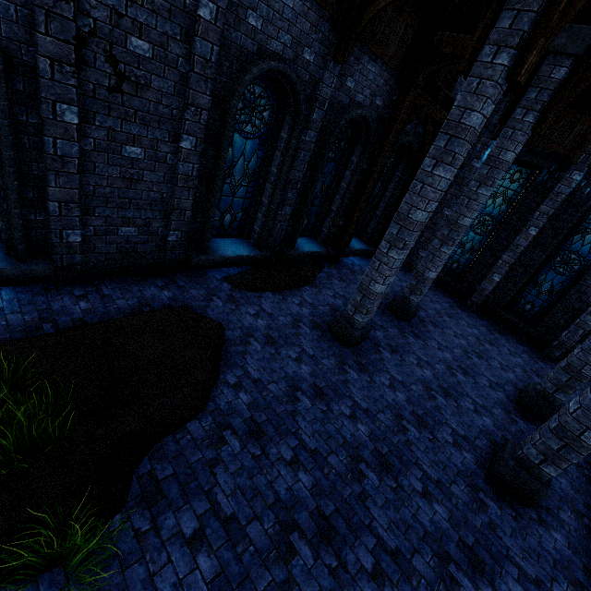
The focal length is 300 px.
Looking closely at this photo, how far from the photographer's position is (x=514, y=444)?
5324 millimetres

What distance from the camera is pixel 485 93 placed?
4543mm

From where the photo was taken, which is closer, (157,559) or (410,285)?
(157,559)

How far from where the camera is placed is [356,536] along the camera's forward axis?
3686 millimetres

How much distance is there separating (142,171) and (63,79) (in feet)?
5.14

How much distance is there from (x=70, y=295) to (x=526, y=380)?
11600mm

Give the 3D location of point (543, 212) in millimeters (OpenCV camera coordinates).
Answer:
(8515, -2838, 10148)

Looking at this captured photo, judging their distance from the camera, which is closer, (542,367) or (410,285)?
(410,285)

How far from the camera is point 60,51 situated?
3875mm

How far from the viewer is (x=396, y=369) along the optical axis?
6895mm

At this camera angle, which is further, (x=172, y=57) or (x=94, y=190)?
(x=94, y=190)

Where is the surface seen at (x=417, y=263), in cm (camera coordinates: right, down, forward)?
(554, -144, 1338)

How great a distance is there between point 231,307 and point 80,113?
4168 mm

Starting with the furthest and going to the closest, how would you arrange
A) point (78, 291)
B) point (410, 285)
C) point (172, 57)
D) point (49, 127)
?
point (410, 285)
point (78, 291)
point (172, 57)
point (49, 127)

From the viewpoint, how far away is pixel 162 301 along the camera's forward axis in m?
6.10

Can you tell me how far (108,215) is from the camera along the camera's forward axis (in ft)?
17.9

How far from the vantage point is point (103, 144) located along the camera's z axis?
4.80 m

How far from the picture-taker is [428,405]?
6.21m

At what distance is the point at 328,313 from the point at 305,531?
508 centimetres

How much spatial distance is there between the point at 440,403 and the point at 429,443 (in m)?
1.33

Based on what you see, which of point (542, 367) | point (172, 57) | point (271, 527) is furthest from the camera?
point (542, 367)

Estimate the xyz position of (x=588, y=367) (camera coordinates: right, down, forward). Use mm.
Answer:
(6372, 1575, 6422)

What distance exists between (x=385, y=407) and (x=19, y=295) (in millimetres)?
6819
